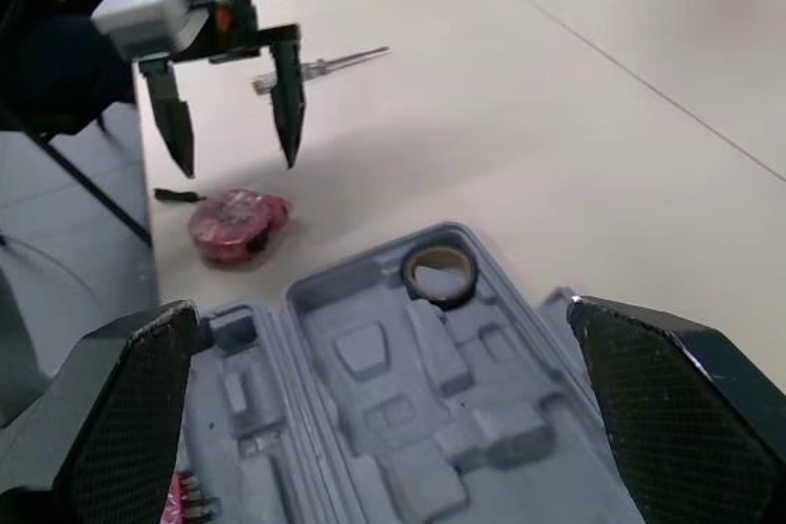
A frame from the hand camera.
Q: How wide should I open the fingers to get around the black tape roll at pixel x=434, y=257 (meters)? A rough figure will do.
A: 0.04 meters
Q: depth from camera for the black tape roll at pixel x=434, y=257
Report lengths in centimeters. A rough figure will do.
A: 33 centimeters
